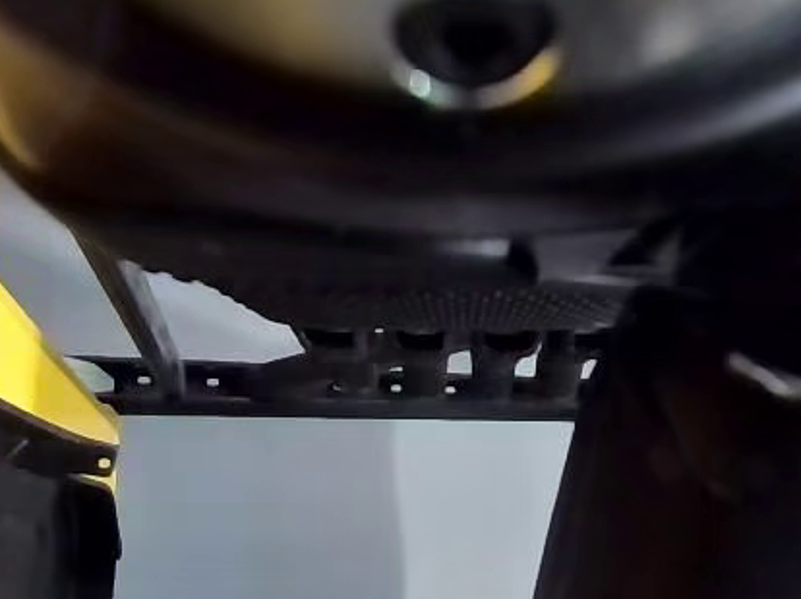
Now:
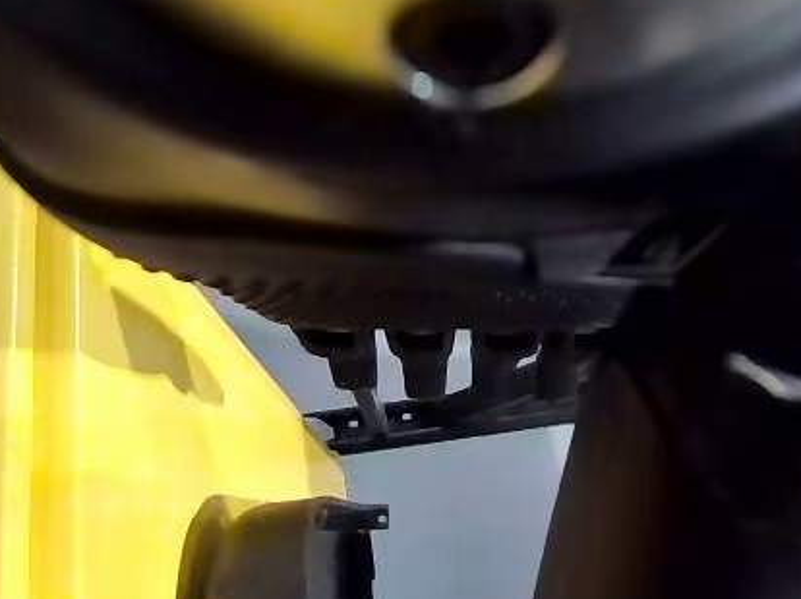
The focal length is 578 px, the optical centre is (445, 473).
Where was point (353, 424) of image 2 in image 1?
[144, 380]
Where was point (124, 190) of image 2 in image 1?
on the gripper
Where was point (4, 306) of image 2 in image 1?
out of view
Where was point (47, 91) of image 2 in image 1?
on the gripper
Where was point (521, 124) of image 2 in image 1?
on the gripper
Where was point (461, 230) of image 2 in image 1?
on the gripper
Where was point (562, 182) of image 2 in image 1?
on the gripper
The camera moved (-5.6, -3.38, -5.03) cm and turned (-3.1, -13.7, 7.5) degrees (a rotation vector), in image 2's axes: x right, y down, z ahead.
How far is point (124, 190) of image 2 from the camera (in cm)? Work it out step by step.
In image 1: it moves with the camera, so can't triangulate
Depth by eye ≈ 4.7 cm
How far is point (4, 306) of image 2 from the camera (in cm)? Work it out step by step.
In image 1: out of view, so can't triangulate
Depth by eye ≈ 13.1 cm
